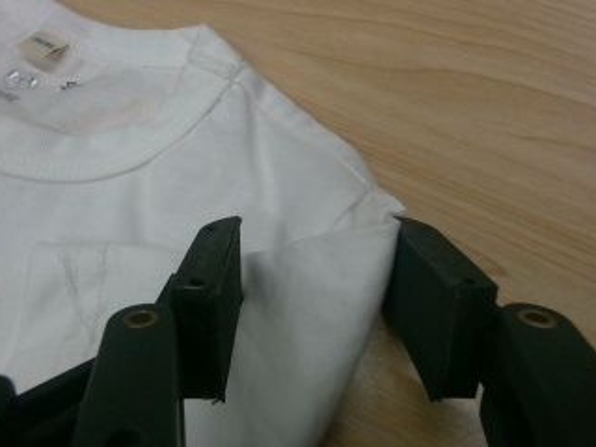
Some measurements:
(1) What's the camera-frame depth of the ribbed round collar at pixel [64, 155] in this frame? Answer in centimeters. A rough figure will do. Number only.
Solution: 11
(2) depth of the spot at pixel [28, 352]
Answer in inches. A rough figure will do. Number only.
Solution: 3
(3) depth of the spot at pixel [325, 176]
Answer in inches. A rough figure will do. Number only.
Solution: 4
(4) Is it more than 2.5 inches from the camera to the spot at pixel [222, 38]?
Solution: yes
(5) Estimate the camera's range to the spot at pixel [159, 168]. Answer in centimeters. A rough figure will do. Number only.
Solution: 11
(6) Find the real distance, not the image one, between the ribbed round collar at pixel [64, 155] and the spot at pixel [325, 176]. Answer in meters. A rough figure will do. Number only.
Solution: 0.07
